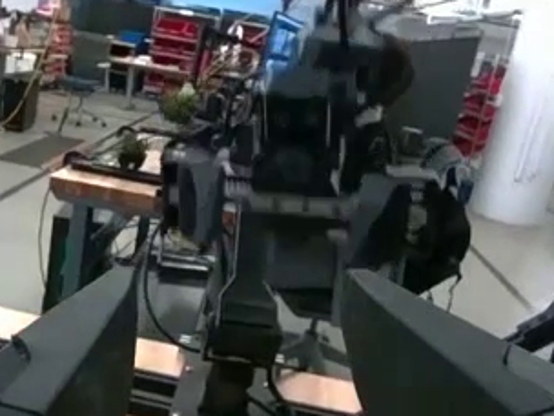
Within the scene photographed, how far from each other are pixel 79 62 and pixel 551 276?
4321 millimetres

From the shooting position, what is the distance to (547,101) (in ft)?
16.059

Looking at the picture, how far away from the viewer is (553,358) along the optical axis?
2.235 feet

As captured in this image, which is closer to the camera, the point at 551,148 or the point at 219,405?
the point at 219,405

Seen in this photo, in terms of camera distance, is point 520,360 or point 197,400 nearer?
point 520,360

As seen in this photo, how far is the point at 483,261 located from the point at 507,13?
2.076 metres

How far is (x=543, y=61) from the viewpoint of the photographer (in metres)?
4.826

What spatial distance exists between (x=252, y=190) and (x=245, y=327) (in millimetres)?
293

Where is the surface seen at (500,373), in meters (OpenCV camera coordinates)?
(0.025, 0.019, 0.072)

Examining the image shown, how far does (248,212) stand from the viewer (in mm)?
403

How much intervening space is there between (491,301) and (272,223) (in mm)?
3572

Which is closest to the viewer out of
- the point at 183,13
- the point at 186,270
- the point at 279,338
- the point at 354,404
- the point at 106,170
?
the point at 279,338

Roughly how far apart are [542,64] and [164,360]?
4.775 meters

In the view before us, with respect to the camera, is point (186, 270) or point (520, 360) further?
point (186, 270)

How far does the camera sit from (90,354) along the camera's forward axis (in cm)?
7.0

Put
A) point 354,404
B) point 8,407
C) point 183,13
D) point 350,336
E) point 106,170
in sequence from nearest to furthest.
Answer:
1. point 8,407
2. point 350,336
3. point 354,404
4. point 106,170
5. point 183,13

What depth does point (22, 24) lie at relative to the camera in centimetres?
517.9

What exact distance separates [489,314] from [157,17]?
3.725 metres

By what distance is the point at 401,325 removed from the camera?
0.279ft

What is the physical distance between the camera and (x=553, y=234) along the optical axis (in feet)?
17.878

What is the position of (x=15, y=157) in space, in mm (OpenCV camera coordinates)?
(-2193, -419, 4697)

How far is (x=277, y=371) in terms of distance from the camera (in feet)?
2.572

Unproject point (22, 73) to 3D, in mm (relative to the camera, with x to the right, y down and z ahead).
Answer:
(-2397, -1265, 5270)
